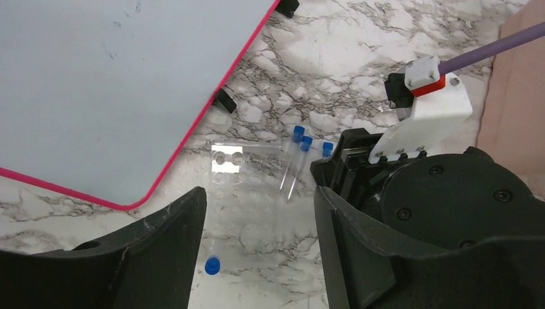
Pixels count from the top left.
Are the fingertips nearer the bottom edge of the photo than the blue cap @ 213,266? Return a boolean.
False
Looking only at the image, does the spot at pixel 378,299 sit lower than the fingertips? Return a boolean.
True
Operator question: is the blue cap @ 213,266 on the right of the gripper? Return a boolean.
False
